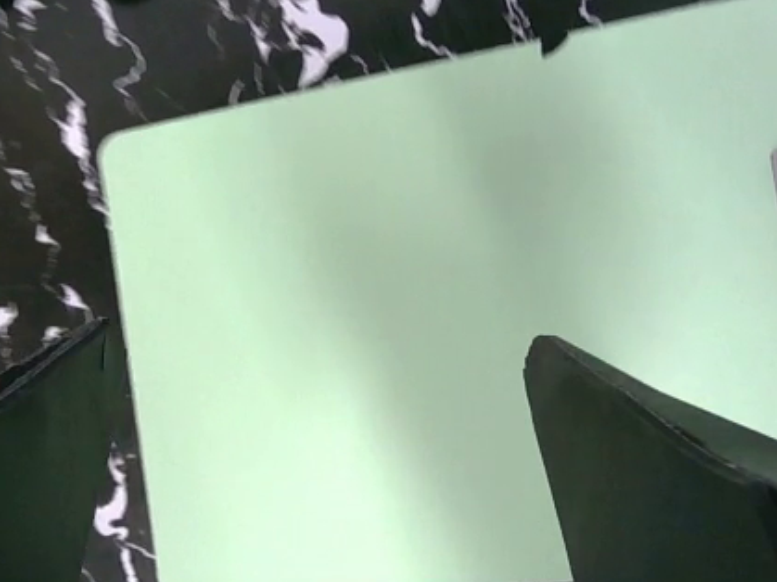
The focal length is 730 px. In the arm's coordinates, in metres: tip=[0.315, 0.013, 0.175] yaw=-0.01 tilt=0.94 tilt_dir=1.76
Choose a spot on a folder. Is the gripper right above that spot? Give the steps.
Folder: at (347, 256)
Where the gripper would land: (423, 321)
Error right in the picture ≈ -0.032 m
Error up in the picture ≈ 0.028 m
Picture right, in the arm's axes = (cos(yaw), sin(yaw)) = (cos(-0.01), sin(-0.01)) = (1.000, -0.010)
Picture up, in the arm's axes = (-sin(yaw), cos(yaw)) = (0.010, 1.000)
Move = error right · picture right + error up · picture up = -0.032 · (1.000, -0.010) + 0.028 · (0.010, 1.000) = (-0.032, 0.028) m
New position = tip + move = (0.315, 0.013) + (-0.032, 0.028) = (0.283, 0.041) m
Distance to move = √((-0.032)² + 0.028²) = 0.043 m
Lined up (within 0.02 m)? 0.043 ≥ 0.02, so no
